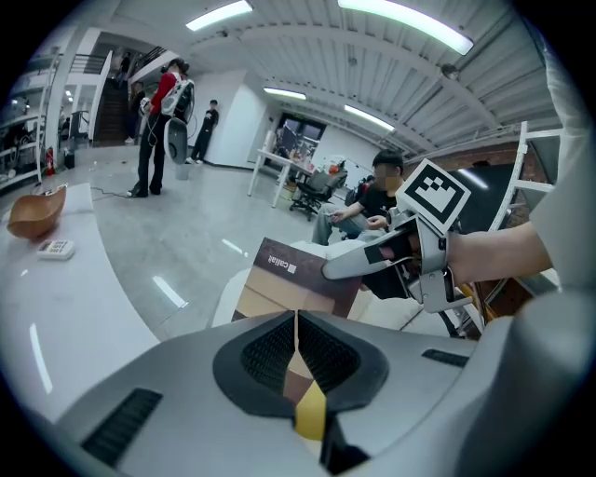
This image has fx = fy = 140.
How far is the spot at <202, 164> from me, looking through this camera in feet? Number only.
10.8
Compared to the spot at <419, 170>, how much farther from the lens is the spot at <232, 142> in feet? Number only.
11.3
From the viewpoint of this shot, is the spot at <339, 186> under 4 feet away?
no
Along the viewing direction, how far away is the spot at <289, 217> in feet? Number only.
7.3
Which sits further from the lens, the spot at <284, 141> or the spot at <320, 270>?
spot at <284, 141>
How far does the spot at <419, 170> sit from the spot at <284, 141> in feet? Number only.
8.4
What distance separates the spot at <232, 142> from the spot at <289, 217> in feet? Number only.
11.3
